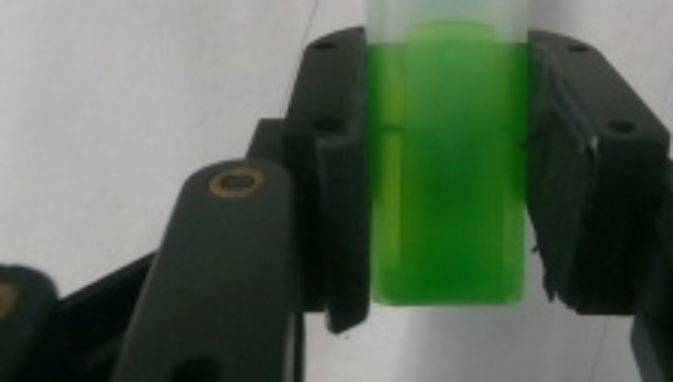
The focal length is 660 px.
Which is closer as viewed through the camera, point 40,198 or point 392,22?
point 392,22

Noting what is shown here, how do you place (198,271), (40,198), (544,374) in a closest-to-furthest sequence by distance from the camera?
(198,271) < (544,374) < (40,198)

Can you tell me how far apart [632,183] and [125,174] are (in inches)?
5.39

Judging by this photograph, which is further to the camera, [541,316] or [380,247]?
[541,316]

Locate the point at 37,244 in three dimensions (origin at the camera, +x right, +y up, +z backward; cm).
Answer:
(-7.7, -1.3, -18.1)

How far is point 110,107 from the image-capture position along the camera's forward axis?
18.0 cm

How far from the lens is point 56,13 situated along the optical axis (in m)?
0.185

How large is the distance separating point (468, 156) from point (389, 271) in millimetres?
20

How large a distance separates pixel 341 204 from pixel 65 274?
125mm

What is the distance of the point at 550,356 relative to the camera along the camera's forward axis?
6.12 inches

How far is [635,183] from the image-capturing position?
75 millimetres

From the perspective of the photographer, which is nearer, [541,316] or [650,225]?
[650,225]

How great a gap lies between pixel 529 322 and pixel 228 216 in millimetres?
107

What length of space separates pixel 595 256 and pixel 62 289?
14.4cm

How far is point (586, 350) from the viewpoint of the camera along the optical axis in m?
0.154

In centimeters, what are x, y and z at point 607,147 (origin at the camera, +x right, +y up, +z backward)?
(3.1, 0.5, -7.2)

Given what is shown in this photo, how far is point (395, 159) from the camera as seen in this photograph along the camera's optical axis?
9.2 centimetres

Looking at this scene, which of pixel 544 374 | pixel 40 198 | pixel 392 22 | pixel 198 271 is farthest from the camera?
pixel 40 198

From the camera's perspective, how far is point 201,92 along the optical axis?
0.176 meters

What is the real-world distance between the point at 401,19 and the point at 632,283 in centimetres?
4.6

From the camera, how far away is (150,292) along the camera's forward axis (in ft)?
0.205

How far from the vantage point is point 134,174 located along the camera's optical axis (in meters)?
0.178

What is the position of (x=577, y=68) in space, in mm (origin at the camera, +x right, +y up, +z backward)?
(33, 17, -87)
